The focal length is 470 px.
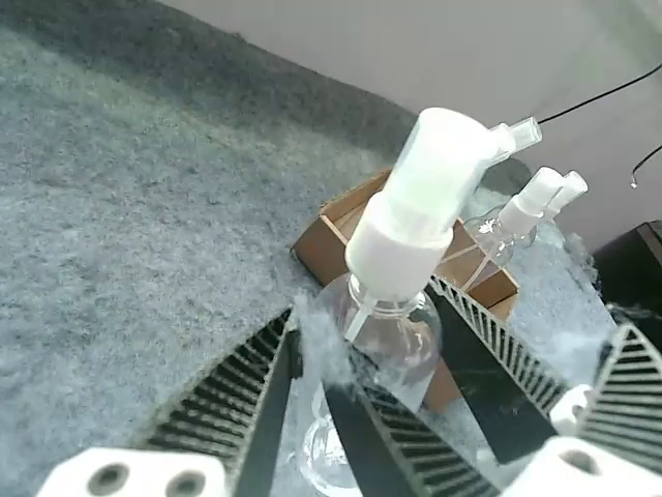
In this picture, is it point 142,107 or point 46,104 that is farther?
point 142,107

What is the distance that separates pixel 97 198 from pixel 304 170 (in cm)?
17.4

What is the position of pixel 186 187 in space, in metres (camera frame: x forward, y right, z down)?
(0.309, -0.095, -0.039)

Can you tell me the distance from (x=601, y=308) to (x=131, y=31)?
0.61 meters

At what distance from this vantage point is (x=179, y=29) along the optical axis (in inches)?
15.80

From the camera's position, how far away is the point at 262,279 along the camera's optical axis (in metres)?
0.30

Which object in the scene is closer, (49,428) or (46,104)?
(49,428)

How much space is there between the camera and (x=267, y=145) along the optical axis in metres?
0.39

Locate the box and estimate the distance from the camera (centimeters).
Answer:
[332, 233], 30.6 centimeters

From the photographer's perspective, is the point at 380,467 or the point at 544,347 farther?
the point at 544,347

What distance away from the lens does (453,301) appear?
0.16 m

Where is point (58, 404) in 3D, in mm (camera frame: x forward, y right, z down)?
(199, -116, 67)

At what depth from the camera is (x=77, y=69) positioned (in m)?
0.31

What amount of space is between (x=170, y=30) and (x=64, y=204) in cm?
21.2

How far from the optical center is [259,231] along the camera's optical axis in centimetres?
32.5

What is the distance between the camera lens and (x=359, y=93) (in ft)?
1.76

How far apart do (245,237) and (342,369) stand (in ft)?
0.69

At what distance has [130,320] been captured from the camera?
238 mm
